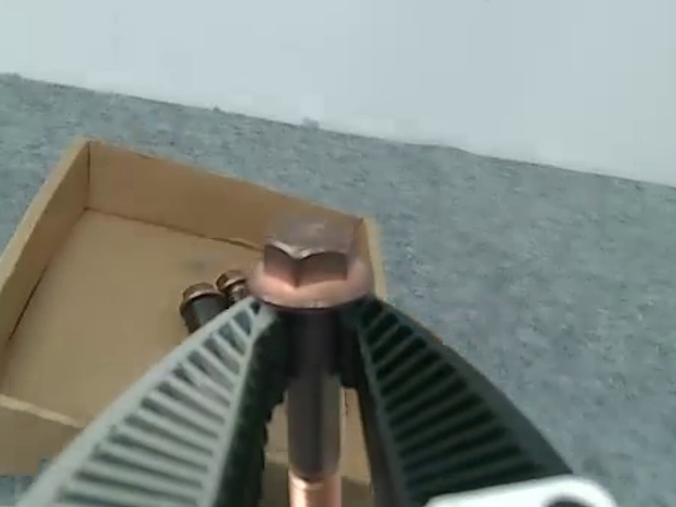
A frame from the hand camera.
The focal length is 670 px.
**Question:** Estimate the real-world distance between the spot at (x=456, y=143) and the bolt at (x=309, y=422).
**Answer:** around 42.4 cm

**Question:** in the picture how much farther away the spot at (x=345, y=116) is than the spot at (x=100, y=103)
**Answer:** around 7.0 cm

**Question:** Which has more distance from the camera: the spot at (x=397, y=478) or the bolt at (x=309, y=422)?
**Answer:** the bolt at (x=309, y=422)

**Question:** For this image, determine the depth of the spot at (x=602, y=314).
**Answer:** around 40.1 cm

**Question:** Estimate the camera's range to the spot at (x=496, y=445).
**Answer:** around 8.4 cm

**Question:** Tell me the distance from the viewpoint to the spot at (x=456, y=143).
**Answer:** around 51.8 cm

**Question:** In this picture, how far from the camera is the spot at (x=351, y=75)?
**Answer:** around 45.3 cm

